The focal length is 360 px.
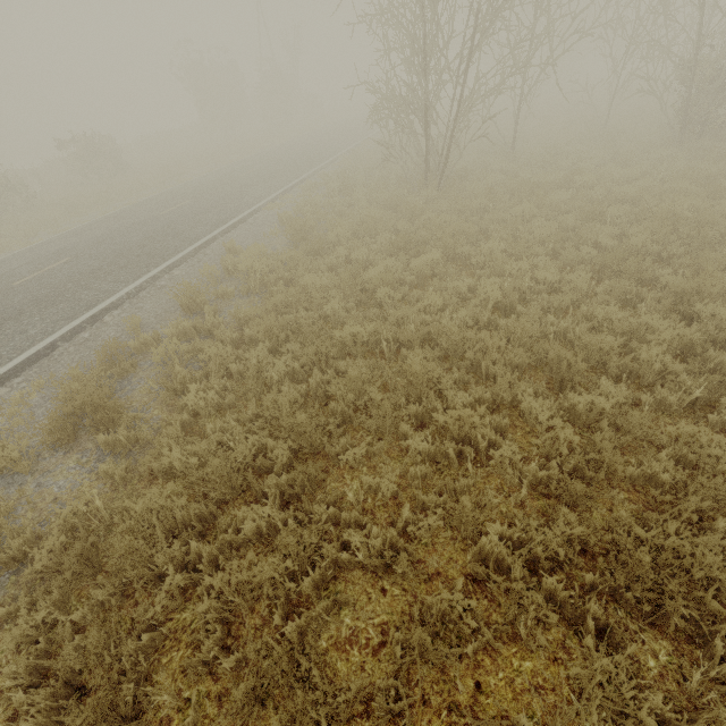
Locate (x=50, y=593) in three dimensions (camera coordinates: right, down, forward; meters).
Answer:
(-3.18, 2.35, 3.69)

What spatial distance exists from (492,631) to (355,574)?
128cm

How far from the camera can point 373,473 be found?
4316mm

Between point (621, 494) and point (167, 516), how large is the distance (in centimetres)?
483

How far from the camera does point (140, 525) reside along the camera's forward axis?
12.2ft

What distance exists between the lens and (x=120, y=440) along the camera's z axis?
4.94m

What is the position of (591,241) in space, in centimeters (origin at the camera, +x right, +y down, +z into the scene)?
(501, -267, 795)

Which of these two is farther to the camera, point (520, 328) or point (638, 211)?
point (638, 211)

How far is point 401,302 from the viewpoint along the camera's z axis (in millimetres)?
6832

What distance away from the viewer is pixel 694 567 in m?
2.72

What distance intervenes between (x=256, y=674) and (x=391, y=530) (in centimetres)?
158

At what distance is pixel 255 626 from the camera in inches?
129

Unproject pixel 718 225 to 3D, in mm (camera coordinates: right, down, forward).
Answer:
(7619, -2953, 7777)

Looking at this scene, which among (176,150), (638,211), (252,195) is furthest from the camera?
(176,150)

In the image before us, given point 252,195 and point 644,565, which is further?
point 252,195

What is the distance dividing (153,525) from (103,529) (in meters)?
0.67

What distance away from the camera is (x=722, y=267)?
636cm

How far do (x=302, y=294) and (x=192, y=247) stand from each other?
5603 millimetres

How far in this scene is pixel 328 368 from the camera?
5.87m

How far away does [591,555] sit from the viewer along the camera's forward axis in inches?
135

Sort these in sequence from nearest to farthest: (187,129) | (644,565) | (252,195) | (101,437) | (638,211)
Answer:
(644,565) → (101,437) → (638,211) → (252,195) → (187,129)

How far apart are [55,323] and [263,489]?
6.94 meters

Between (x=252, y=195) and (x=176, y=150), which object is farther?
(x=176, y=150)
